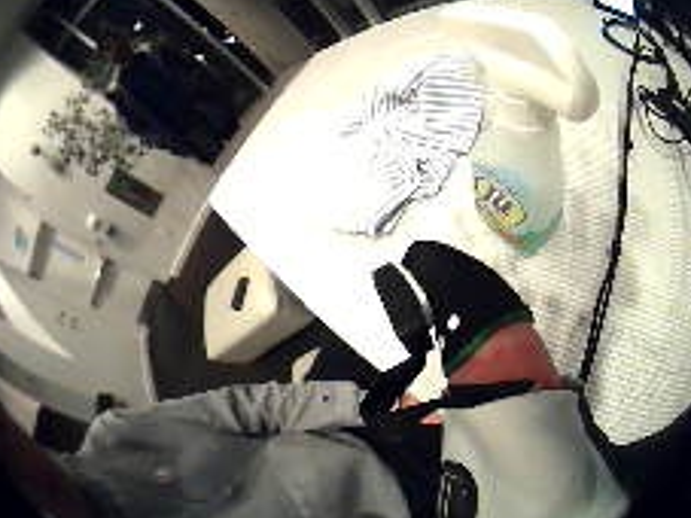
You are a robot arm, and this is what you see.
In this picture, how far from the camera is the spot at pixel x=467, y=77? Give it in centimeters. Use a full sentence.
The range from the camera to the spot at pixel x=467, y=77 is 23.2 cm.

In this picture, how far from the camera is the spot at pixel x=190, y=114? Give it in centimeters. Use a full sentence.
The range from the camera to the spot at pixel x=190, y=114 is 97.6 cm.

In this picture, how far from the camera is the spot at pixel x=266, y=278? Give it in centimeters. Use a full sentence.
The range from the camera to the spot at pixel x=266, y=278 is 94.2 cm.

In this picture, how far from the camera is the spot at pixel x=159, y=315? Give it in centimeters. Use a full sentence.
The range from the camera to the spot at pixel x=159, y=315 is 239.9 cm.

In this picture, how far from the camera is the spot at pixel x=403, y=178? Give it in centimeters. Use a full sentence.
The range from the camera to the spot at pixel x=403, y=178 is 30.7 cm.

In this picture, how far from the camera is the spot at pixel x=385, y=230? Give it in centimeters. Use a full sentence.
The range from the camera to the spot at pixel x=385, y=230 is 31.1 cm.

